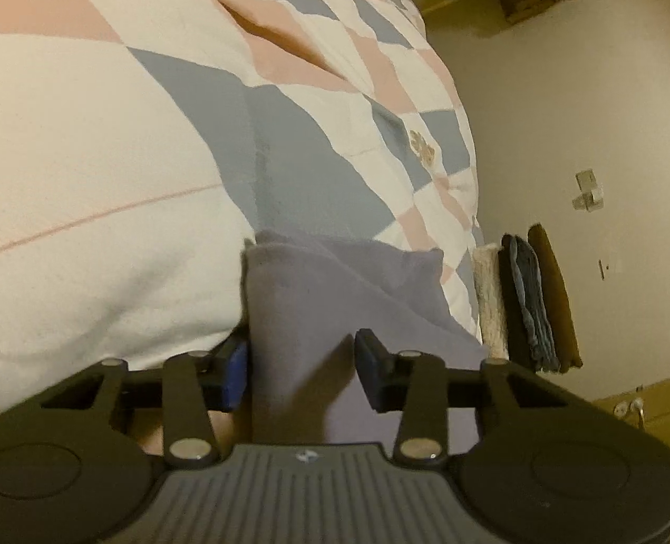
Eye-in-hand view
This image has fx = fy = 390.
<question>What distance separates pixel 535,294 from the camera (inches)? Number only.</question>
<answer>24.6</answer>
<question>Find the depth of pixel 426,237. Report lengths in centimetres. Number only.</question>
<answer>44.4</answer>
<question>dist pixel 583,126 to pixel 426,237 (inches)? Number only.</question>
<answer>63.9</answer>
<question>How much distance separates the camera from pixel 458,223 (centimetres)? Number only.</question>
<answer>61.2</answer>
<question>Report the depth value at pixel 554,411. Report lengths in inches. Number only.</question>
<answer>2.7</answer>
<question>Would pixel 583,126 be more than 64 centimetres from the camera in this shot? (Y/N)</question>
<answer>Y</answer>
